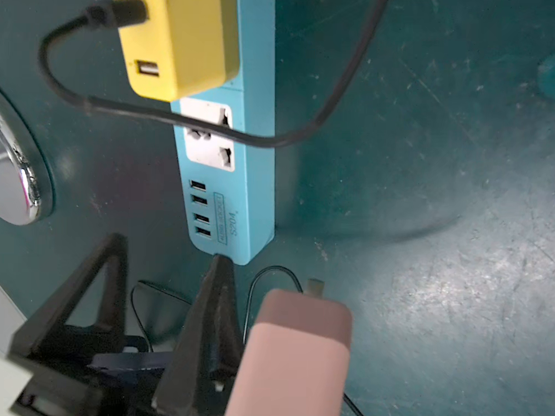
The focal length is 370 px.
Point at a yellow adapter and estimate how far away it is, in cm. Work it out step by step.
Position in the image: (180, 49)
Edges: (120, 37), (237, 30)
Size in the image = √((237 − 120)² + (37 − 30)²) = 117 px
Real size ≈ 4.8 cm
Depth = focal length × real size ÷ size in the image = 370 × 4.8 ÷ 117 = 15.2 cm
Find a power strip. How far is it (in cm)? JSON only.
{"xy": [228, 171], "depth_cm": 19.8}
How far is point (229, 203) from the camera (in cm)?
20.9
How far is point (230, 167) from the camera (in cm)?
19.6
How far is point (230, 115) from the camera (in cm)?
18.3
